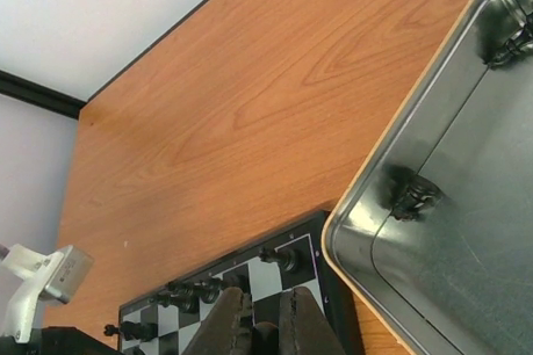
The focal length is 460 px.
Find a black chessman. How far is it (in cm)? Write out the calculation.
Position in the image: (288, 259)
Edge pixels: (261, 259), (299, 259)
Span in pixels = 299 - 261 = 38 px
Physical span ~ 2.8 cm
Depth = focal length * physical span / span in pixels = 460 * 2.8 / 38 = 33.9 cm
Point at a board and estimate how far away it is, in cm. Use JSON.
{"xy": [267, 280], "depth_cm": 33.9}
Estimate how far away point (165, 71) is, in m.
0.610
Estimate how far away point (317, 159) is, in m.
0.363
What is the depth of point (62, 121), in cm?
84.3
